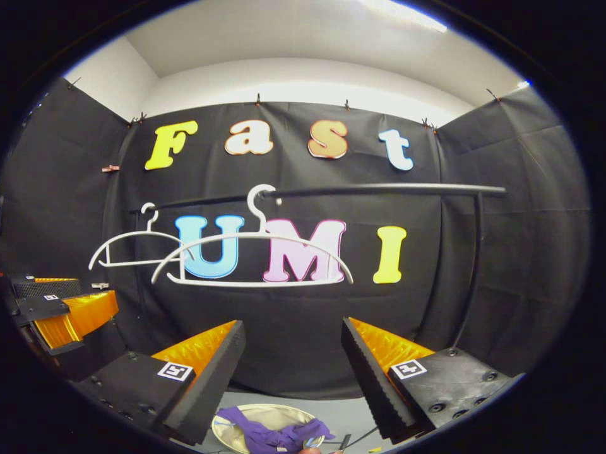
> Measure the straight-line distance from pixel (290,99) to pixel (216,289). In centimetres, please.
Roughly 129.9 centimeters.
> camera to pixel (304,164) distance pls
In centimetres, please.
It's roughly 90.5 centimeters from the lens.
> Does pixel (348,106) fall at a range of less than 190 centimeters from the camera?
yes
> Which is the more faraway one, pixel (216,289) or pixel (290,99)?
Pixel (290,99) is the farther one.
> What depth does the camera see pixel (435,220) at in centimetres?
93.4 centimeters, roughly.
> Quick one: depth of pixel (405,157) in centimetres?
Close to 97.4 centimeters.
> I'd like the distance from the camera to pixel (327,126). In centimetres, please.
Roughly 94.3 centimeters from the viewpoint.
